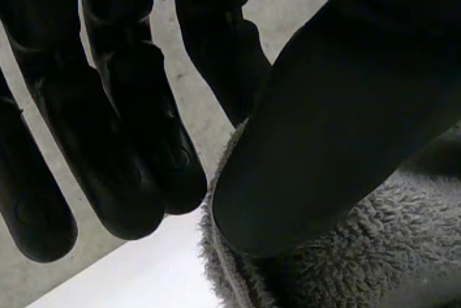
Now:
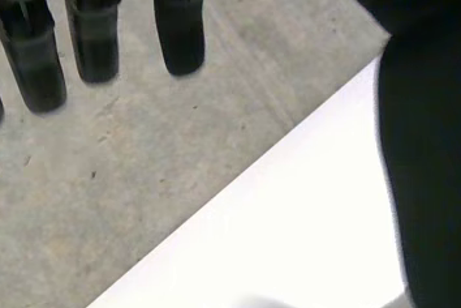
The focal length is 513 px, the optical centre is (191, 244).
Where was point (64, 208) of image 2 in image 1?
out of view
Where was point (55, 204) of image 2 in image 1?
out of view
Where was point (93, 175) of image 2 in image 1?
out of view
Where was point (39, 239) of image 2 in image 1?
out of view
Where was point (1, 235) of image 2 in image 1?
out of view
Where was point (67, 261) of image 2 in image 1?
out of view
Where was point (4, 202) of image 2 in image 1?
out of view
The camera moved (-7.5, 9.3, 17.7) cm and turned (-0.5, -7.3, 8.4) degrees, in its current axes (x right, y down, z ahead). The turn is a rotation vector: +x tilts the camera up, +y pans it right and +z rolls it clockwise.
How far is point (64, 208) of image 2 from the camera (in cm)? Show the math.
Match in image 1: out of view, so can't triangulate
Estimated depth ~ 51.8 cm
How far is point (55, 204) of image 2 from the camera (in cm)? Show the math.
Match in image 1: out of view, so can't triangulate
Estimated depth ~ 51.5 cm
